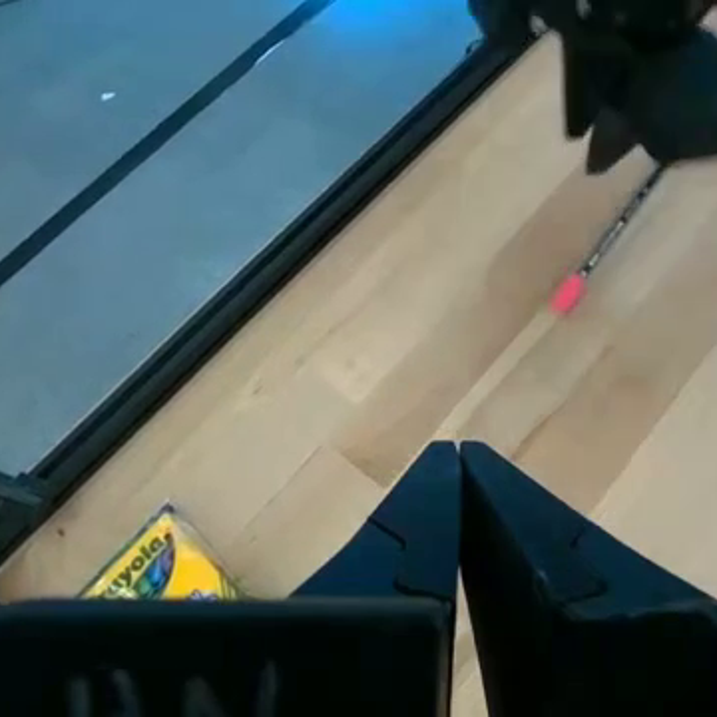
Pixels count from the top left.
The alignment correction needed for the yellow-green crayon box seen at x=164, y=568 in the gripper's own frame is 0.130 metres to the left and 0.155 metres down.
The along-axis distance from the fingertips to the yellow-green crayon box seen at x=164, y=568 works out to 0.176 metres.
